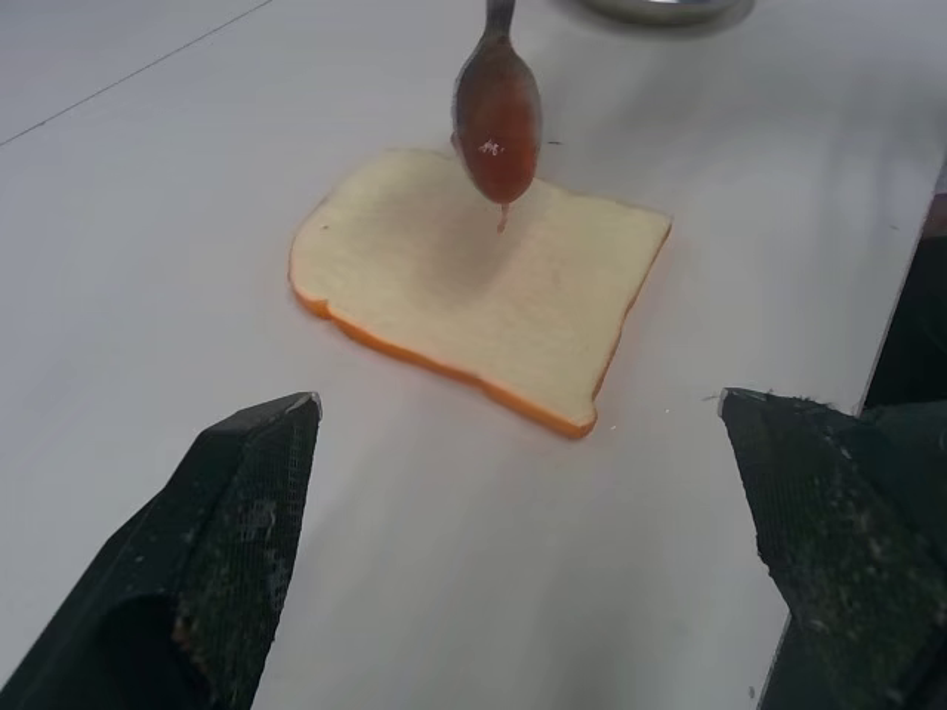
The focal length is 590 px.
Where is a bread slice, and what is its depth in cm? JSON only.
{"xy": [489, 298], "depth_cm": 21.7}
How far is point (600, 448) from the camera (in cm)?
19.1
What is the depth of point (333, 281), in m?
0.22
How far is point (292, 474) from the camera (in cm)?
8.7
